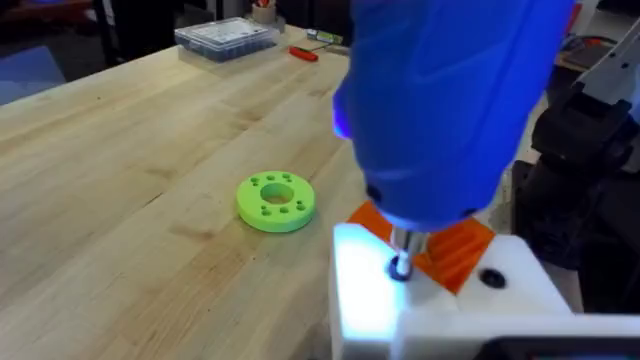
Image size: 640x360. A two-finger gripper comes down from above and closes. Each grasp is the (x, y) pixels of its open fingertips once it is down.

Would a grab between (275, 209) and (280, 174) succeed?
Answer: Yes

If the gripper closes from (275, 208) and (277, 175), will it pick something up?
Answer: Yes

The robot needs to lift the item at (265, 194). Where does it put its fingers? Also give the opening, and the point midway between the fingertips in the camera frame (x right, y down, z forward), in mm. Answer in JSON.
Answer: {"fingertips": [[256, 240], [281, 202]], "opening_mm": 65, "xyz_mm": [-52, 40, 395]}

